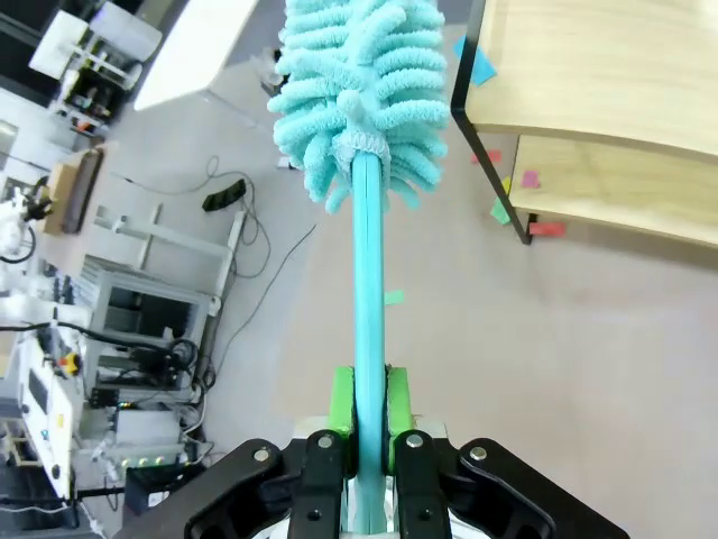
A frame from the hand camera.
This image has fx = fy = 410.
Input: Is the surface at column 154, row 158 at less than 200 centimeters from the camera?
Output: no
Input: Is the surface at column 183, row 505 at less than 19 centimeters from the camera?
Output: yes
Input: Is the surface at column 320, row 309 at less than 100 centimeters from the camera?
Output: yes
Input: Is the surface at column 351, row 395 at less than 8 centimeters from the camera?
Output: no
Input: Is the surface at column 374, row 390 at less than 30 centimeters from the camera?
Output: yes
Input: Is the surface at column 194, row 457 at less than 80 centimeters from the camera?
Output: no
